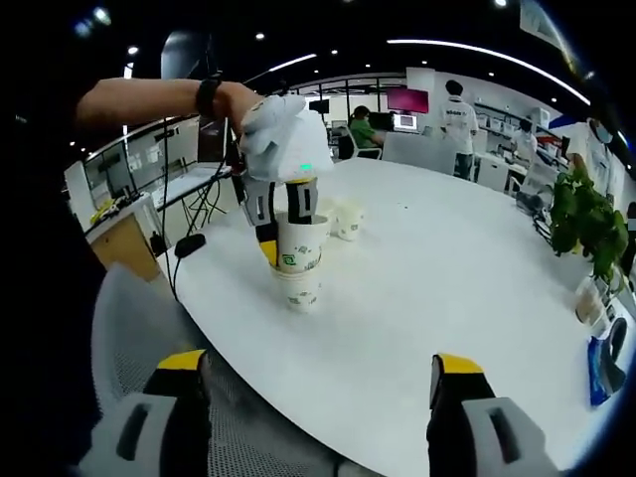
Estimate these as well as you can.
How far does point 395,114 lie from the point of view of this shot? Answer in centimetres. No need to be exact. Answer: About 238 centimetres.
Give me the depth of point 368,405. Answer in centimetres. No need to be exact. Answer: Depth: 20 centimetres.
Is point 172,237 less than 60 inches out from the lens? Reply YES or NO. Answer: NO
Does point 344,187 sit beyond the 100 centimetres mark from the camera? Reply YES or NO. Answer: NO
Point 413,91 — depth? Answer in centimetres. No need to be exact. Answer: It's about 201 centimetres away.
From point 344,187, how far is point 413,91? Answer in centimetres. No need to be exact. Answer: Around 259 centimetres, point to point.
